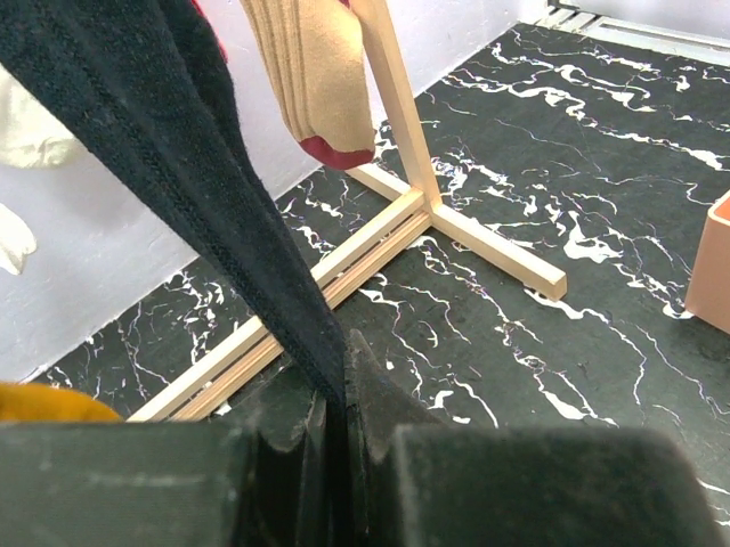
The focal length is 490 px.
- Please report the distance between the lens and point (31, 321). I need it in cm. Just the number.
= 46.6
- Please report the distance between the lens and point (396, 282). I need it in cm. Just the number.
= 41.9
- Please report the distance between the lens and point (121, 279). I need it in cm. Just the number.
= 49.5
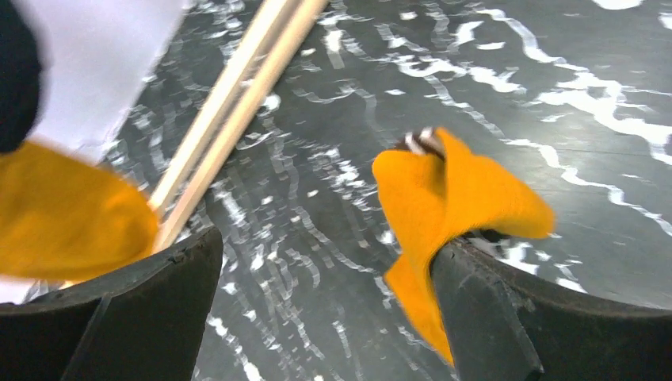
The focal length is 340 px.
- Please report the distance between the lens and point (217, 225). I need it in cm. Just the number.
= 33.8
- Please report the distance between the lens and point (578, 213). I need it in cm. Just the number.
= 19.3
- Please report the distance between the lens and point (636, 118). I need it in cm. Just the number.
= 18.4
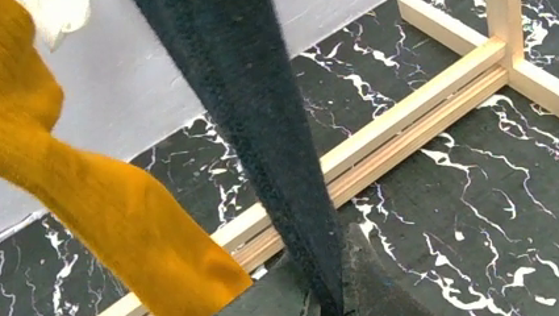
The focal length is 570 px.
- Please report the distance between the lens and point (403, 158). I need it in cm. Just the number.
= 41.3
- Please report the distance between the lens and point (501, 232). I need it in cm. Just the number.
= 35.3
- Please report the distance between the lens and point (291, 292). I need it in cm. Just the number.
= 9.3
